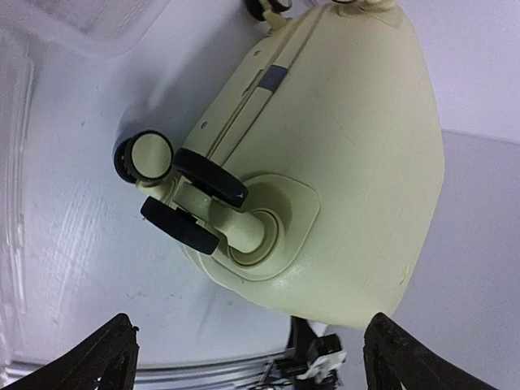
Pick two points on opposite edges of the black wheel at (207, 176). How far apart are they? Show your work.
Real size ~ 4.7 cm
Endpoints: (174, 156), (245, 199)
Size in pixels = sqrt((245 - 174)**2 + (199 - 156)**2) = 83 px
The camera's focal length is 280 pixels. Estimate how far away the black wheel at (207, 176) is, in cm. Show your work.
Distance = focal length * real size / size in pixels = 280 * 4.7 / 83 = 15.9 cm
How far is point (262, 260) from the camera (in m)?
0.167
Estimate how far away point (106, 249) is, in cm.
30.3
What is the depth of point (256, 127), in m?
0.214
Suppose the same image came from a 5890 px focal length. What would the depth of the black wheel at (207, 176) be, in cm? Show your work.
Distance = focal length * real size / size in pixels = 5890 * 4.7 / 83 = 333.5 cm
